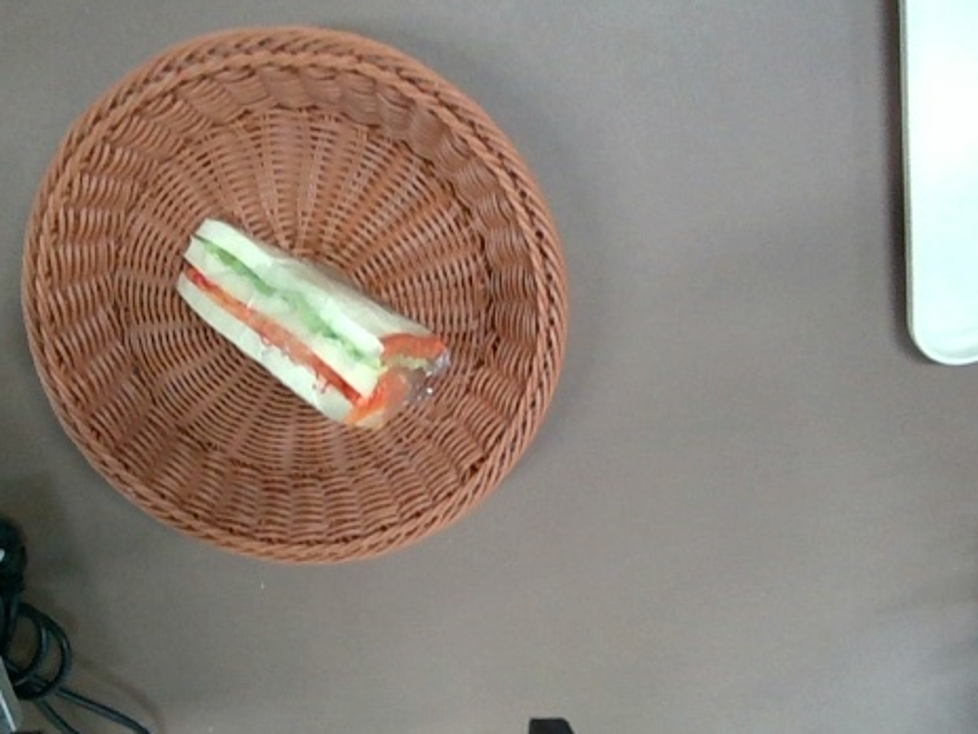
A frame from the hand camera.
Q1. If a lid made to fit the sandwich at (313, 325) were put over the round reddish-brown basket at (148, 414), would it be too small?
A1. Yes.

Q2. If each had a box made to fit it snugly and you swapped their boxes, which would not fit in its new box, the round reddish-brown basket at (148, 414) or the sandwich at (313, 325)?
A2. The round reddish-brown basket.

